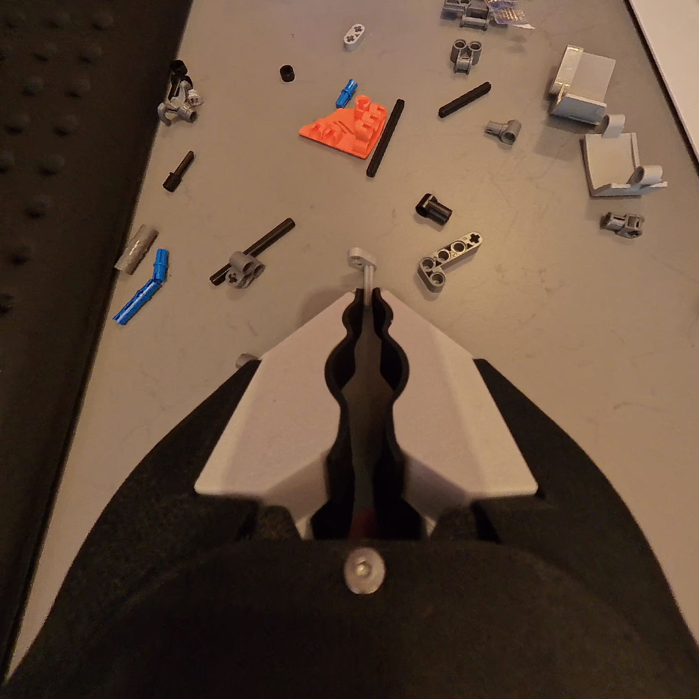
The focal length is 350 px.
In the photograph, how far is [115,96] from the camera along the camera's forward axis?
0.171m

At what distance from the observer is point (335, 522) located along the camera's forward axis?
0.464 feet

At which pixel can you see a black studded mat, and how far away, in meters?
(38, 179), 0.161 meters

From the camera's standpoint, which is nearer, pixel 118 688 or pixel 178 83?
pixel 118 688

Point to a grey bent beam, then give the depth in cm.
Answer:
(446, 261), 15.0 cm

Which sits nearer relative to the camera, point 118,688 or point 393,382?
point 118,688

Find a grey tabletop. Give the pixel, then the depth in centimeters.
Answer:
(540, 361), 14.6 centimeters

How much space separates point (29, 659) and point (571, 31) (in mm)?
299

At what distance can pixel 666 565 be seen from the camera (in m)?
0.127

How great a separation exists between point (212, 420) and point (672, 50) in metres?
0.276

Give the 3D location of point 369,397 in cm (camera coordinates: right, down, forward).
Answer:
(0.9, 2.0, 15.0)

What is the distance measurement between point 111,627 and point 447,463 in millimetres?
54

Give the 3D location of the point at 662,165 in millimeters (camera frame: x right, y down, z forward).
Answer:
(153, -89, 157)

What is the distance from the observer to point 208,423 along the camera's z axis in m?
0.079

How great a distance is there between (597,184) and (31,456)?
266mm

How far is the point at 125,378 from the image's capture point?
0.161m

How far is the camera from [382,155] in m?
0.169

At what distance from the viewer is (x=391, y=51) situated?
185mm

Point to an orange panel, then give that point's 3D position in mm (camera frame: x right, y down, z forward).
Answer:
(349, 128), at (1, -114, 175)

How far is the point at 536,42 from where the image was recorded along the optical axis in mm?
177

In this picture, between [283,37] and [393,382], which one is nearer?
[393,382]
